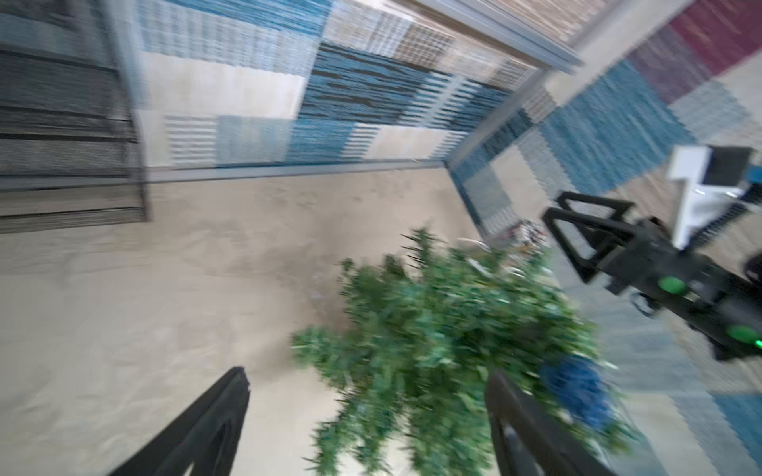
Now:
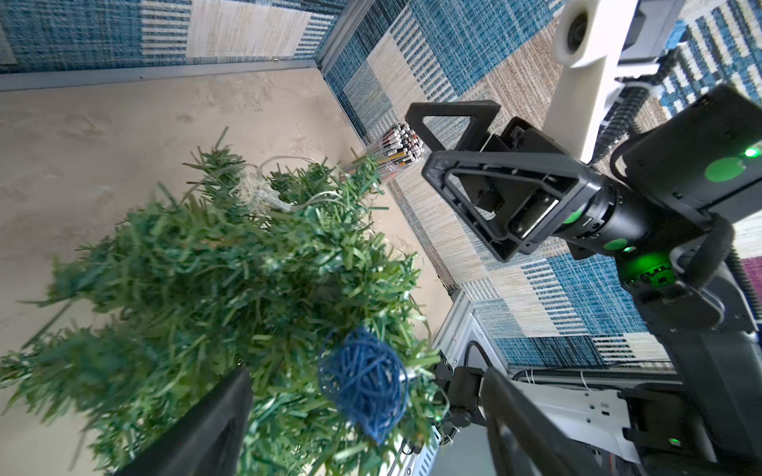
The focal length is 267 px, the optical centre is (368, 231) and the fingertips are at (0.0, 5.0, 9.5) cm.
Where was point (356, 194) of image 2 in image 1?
[531, 273]
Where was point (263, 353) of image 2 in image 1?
[485, 361]
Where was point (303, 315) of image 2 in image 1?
[506, 345]
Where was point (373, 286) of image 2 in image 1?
[573, 331]
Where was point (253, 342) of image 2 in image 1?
[476, 353]
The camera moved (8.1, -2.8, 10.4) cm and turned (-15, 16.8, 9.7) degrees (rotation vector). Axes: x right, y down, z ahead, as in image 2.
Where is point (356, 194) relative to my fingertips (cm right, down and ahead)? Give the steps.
Same point in image 1: (531, 273)
Lens distortion: small
Corrected for the turn = (531, 273) rotated by (15, -16.8, -9.7) degrees = (437, 183)
Parallax in x = 437 - 356 = 81 px
Pixels from centre = 437 - 368 = 69 px
Depth = (focal length * move right - pixels from centre * move ahead) / parallax = (267 * 8.1 - 69 * 10.4) / 81 = (2162.7 - 717.6) / 81 = 1445.1 / 81 = 17.8 cm
Right of the camera ≈ -0.8 cm
Down from the camera ≈ -2.3 cm
From the fingertips = (right, down, depth) - fingertips = (-0.8, -2.3, 17.8) - (0.0, 5.0, 9.5) = (-0.8, -7.3, 8.3) cm
Between the fingers? no
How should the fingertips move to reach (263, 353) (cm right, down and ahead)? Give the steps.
Same point in image 1: (485, 361)
Lens distortion: small
Corrected for the turn = (485, 361) rotated by (15, -16.8, -9.7) degrees = (406, 264)
Parallax in x = 406 - 263 = 143 px
Pixels from centre = 406 - 368 = 38 px
Depth = (focal length * move right - pixels from centre * move ahead) / parallax = (267 * 8.1 - 38 * 10.4) / 143 = (2162.7 - 395.2) / 143 = 1767.5 / 143 = 12.4 cm
Right of the camera ≈ -4.8 cm
Down from the camera ≈ 5.3 cm
From the fingertips = (right, down, depth) - fingertips = (-4.8, 5.3, 12.4) - (0.0, 5.0, 9.5) = (-4.8, 0.3, 2.9) cm
Between the fingers? no
